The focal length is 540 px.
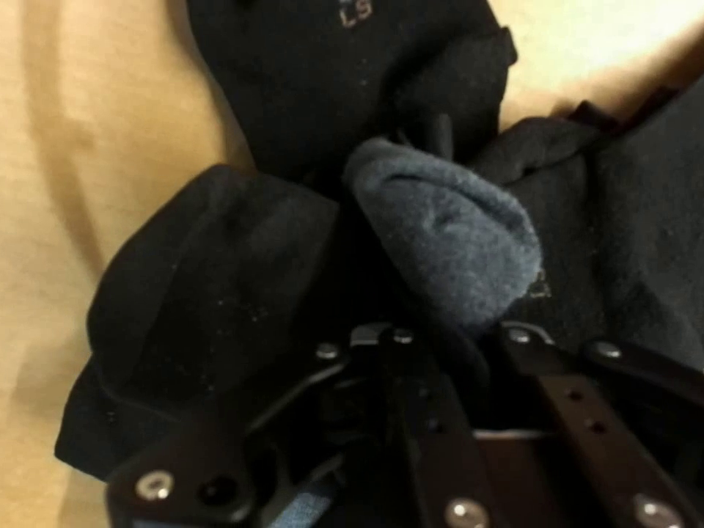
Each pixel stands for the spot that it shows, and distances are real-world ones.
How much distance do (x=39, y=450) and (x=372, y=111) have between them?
187mm

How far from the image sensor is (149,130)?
0.18 metres

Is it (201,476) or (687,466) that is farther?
(687,466)

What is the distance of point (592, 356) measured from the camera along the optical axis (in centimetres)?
12.3

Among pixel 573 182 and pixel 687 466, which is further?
pixel 573 182

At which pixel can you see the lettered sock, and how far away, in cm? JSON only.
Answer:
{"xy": [341, 88], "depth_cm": 16.3}

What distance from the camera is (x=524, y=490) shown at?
0.276 ft

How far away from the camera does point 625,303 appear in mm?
167

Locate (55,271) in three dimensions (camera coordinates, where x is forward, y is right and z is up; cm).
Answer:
(19.0, -10.6, -0.3)

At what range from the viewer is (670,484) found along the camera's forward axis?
0.07m

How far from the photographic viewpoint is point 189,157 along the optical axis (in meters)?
0.18

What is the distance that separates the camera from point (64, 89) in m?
0.17

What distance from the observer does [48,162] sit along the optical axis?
178 millimetres

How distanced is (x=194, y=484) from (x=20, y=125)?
14.8 cm

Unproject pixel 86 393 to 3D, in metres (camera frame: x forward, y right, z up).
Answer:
(0.182, -0.091, -0.044)

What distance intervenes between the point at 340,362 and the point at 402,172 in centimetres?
5.0

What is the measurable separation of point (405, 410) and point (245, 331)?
0.233 feet

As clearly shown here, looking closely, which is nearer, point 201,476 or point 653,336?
point 201,476
